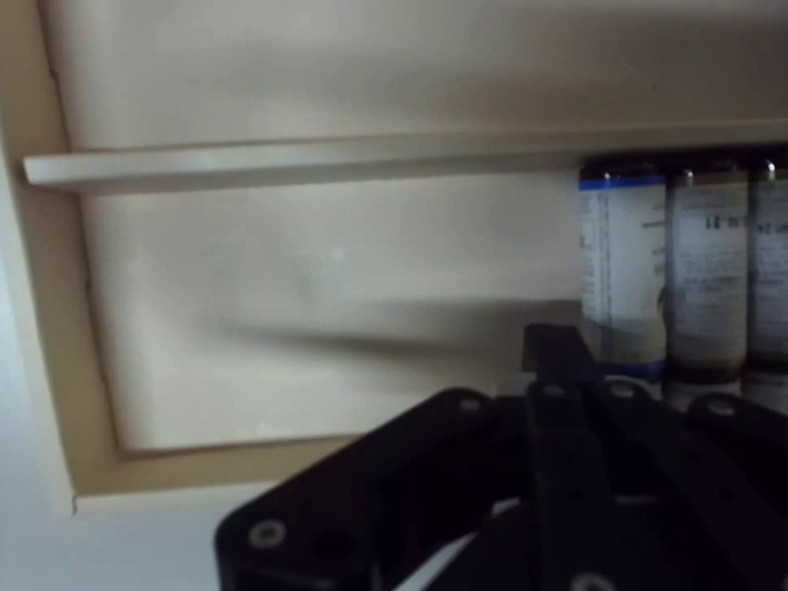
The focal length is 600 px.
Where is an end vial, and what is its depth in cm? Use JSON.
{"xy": [621, 262], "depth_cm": 16.6}
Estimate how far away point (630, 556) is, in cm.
7.6
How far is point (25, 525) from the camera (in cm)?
18.9
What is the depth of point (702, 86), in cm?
18.7
